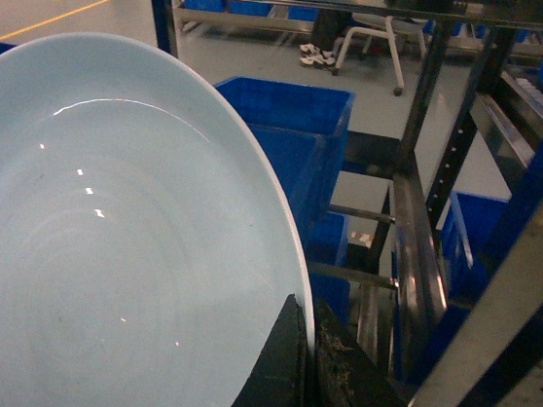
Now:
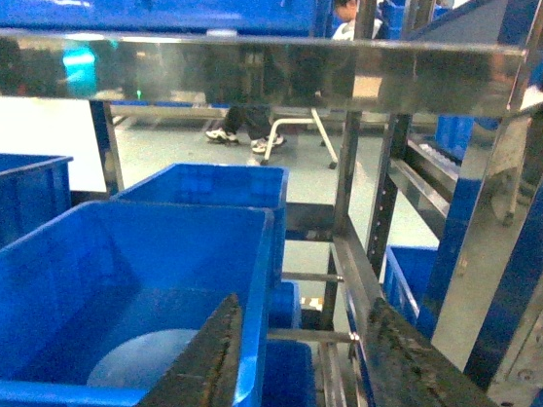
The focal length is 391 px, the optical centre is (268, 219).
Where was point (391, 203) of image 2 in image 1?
[466, 144]
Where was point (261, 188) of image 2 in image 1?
[322, 112]
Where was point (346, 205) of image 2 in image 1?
[414, 142]
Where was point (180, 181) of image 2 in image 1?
[238, 96]
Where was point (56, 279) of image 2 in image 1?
hidden
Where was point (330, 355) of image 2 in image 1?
[370, 293]
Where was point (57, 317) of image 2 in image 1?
hidden
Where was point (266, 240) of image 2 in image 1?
[311, 168]
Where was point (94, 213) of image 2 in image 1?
hidden
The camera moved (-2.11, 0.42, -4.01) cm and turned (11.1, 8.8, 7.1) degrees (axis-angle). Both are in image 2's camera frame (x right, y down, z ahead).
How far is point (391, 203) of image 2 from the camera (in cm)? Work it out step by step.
Match in image 1: (466, 144)
Lens distortion: small
With the camera's turn undone = (466, 144) rotated by (-11.1, -8.8, -7.1) degrees = (387, 204)
Parallax in x = 387 - 391 = -4 px, too small to triangulate
Estimated depth ~ 103.0 cm
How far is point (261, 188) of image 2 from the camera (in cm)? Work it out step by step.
Match in image 1: (322, 112)
Lens distortion: small
With the camera's turn undone = (322, 112) rotated by (-11.1, -8.8, -7.1) degrees = (252, 189)
Parallax in x = 252 - 261 = -9 px, too small to triangulate
Estimated depth ~ 112.0 cm
